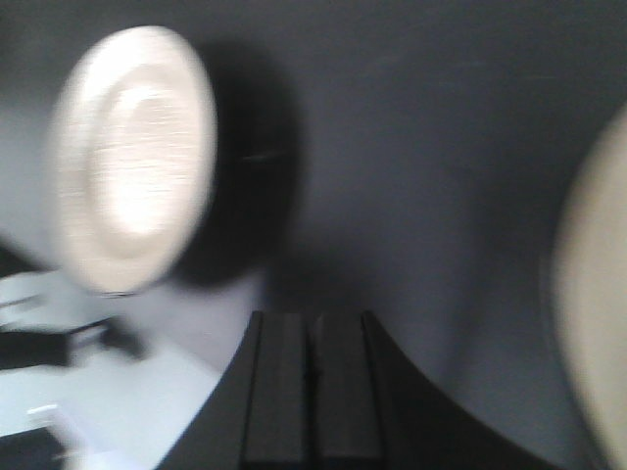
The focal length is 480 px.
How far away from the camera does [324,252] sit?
0.32 meters

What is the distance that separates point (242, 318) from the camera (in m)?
0.36

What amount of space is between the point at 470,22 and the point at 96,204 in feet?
1.08

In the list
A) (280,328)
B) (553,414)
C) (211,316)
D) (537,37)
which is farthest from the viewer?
(211,316)

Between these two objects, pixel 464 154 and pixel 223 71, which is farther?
pixel 223 71

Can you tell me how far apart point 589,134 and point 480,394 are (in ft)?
0.46

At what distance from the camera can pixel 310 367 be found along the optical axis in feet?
0.30

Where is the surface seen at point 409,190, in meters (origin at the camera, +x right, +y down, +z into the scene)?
(0.057, -0.018, 0.290)

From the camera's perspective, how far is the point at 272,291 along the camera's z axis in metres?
0.34

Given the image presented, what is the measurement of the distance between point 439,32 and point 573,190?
123mm

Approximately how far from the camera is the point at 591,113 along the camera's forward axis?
238 millimetres

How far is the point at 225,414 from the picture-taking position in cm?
7.7

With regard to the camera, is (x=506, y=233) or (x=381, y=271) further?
(x=381, y=271)

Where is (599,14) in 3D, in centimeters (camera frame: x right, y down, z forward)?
(14.1, -10.2, 24.2)

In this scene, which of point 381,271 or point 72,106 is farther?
point 72,106

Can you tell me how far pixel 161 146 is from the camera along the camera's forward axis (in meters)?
0.40

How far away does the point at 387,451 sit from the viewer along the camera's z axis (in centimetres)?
6.8

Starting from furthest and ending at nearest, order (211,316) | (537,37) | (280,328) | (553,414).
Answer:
(211,316) > (537,37) > (553,414) > (280,328)

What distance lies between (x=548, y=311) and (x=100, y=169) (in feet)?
1.21

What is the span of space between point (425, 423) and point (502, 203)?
20.5 centimetres

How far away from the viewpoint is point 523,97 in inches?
10.15

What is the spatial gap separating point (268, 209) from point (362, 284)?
97 mm

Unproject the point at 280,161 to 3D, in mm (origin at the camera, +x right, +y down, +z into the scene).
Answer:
(-24, -44, 355)
